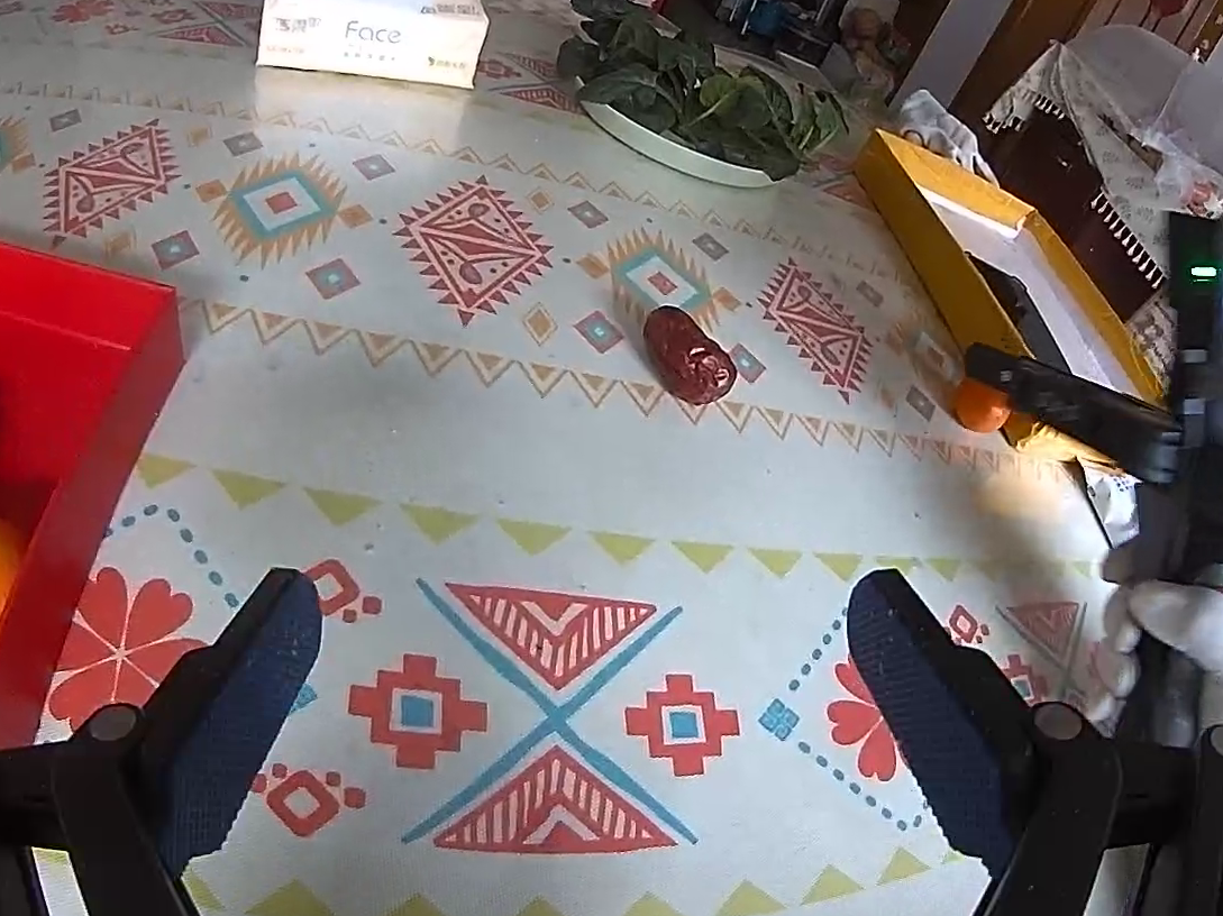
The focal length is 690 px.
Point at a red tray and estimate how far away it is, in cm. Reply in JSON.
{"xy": [60, 356], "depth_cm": 19.1}
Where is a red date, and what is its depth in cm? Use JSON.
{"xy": [696, 371], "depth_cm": 26.7}
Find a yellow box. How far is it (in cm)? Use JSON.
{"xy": [896, 173], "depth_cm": 48.2}
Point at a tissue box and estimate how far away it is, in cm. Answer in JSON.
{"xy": [335, 16], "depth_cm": 34.4}
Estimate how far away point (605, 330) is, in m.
0.30
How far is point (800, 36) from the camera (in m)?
3.38
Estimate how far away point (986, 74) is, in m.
2.25
